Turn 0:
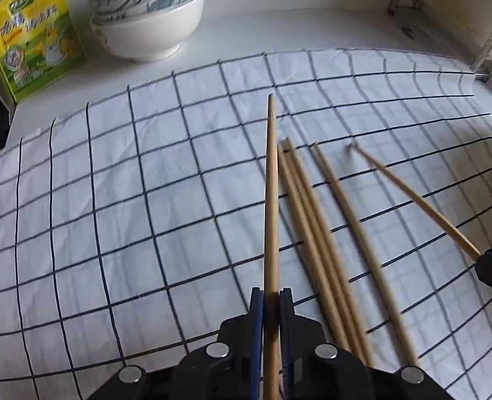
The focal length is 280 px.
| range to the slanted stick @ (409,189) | 0.181 meters. |
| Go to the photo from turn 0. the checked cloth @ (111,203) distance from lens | 0.209 meters. |
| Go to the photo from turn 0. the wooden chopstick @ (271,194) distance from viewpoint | 0.149 meters. |
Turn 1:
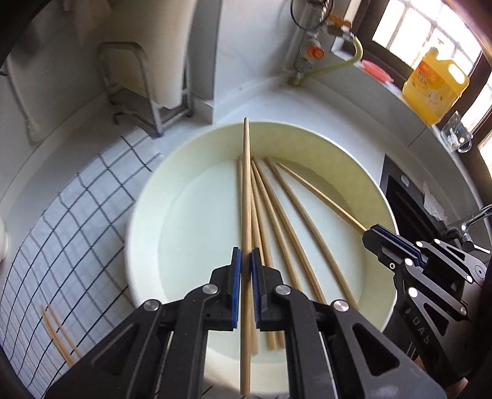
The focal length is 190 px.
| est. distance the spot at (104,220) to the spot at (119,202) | 0.034 meters. |
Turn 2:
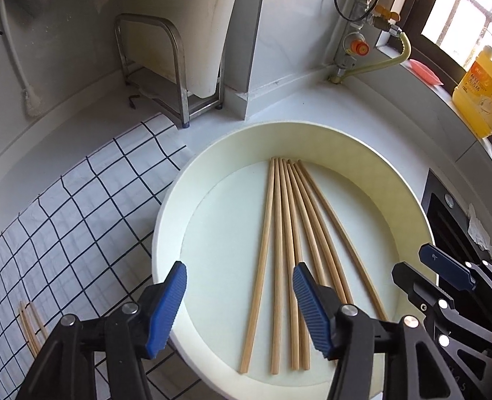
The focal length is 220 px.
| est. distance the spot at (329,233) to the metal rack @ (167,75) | 0.290 meters. |
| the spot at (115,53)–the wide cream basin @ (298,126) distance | 0.378 meters. |
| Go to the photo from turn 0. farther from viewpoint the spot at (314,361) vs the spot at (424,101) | The spot at (424,101). |
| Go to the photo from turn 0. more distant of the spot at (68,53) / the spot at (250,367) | The spot at (68,53). |
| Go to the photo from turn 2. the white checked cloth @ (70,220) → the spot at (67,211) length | 0.013 meters. |
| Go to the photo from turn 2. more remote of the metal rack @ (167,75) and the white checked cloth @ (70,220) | The metal rack. |
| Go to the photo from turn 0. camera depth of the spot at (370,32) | 0.358 meters. |
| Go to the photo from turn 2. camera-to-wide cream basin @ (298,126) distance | 0.239 meters. |
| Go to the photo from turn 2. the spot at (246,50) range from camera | 0.258 meters. |
